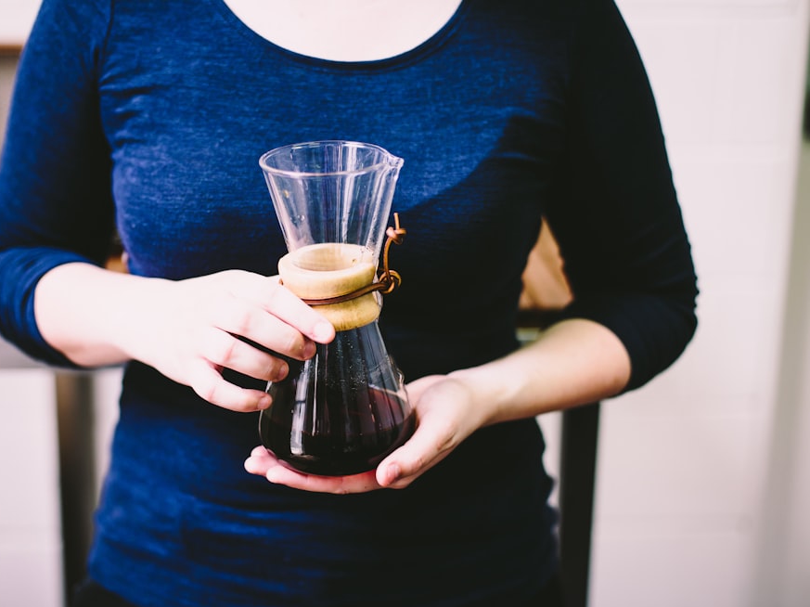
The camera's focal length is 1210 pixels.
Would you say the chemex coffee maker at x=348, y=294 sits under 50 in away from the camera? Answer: Yep
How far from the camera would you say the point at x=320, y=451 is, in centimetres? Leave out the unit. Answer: 76.7
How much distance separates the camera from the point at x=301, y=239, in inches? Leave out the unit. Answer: 30.0
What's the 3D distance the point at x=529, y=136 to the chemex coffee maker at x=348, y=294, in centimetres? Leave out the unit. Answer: 24.4
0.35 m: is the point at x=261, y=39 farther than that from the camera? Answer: Yep
